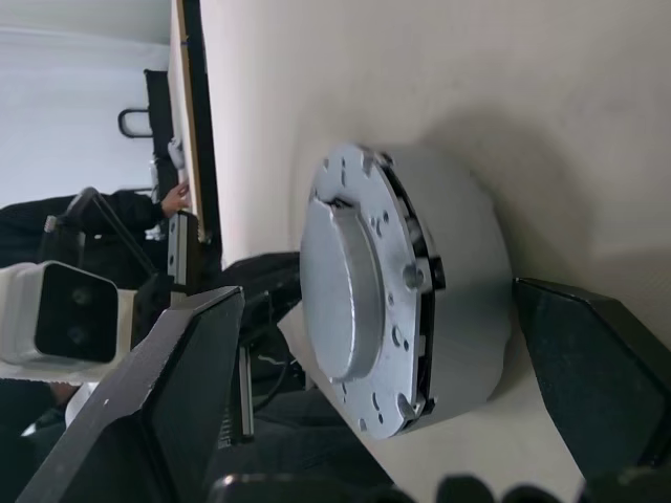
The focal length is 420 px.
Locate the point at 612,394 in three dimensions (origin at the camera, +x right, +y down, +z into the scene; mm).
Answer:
(48, 24, 69)

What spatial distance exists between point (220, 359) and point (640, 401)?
0.075 meters

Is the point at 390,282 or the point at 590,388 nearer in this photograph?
the point at 590,388

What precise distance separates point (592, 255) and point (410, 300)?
50 mm

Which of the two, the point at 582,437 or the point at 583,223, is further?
the point at 583,223

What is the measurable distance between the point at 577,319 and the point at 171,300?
18.0 cm

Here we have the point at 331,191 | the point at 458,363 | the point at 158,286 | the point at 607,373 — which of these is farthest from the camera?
the point at 158,286

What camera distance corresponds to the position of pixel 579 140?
0.100 m

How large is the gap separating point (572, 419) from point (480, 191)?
53mm

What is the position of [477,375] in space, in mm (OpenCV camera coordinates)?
(36, 30, 100)

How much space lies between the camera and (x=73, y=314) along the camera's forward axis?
0.590ft

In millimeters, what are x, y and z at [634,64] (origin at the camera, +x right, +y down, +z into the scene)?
(69, -42, 92)

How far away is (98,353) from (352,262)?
0.474 ft

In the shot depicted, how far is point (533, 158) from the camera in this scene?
0.110 meters

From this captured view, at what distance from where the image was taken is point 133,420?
0.185ft

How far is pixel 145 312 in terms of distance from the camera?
0.203m

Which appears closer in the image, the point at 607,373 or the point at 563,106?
the point at 607,373

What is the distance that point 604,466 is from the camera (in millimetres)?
72

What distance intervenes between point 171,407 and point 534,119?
10.8 cm

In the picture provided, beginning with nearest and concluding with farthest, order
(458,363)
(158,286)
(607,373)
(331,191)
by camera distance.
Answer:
(607,373) → (458,363) → (331,191) → (158,286)

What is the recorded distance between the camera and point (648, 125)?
3.54 inches

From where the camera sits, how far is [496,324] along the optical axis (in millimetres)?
98

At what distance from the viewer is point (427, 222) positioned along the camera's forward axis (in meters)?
0.093
